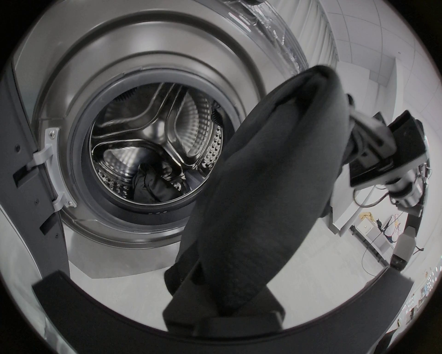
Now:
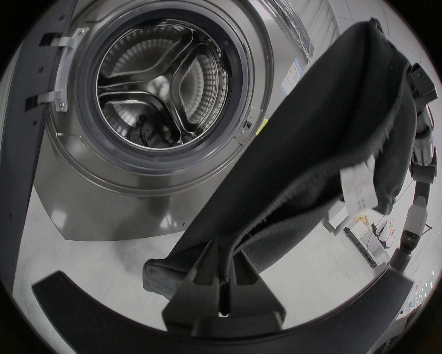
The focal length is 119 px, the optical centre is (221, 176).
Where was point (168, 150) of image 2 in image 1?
[174, 202]
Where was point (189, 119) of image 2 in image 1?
[188, 153]
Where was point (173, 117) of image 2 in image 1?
[172, 156]
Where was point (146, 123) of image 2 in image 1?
[149, 173]
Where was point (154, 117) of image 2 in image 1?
[153, 156]
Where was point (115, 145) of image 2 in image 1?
[128, 218]
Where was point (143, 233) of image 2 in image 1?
[159, 266]
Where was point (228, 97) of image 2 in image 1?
[223, 149]
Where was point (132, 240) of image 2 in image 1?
[150, 271]
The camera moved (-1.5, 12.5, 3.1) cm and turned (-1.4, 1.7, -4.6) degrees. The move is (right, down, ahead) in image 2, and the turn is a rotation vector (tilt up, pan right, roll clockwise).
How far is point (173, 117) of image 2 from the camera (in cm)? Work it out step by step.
Match in image 1: (172, 156)
Lens distortion: too large to triangulate
Depth by eye ≈ 44.1 cm
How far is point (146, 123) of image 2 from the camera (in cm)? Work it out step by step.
Match in image 1: (149, 173)
Lens distortion: too large to triangulate
Depth by eye ≈ 31.8 cm
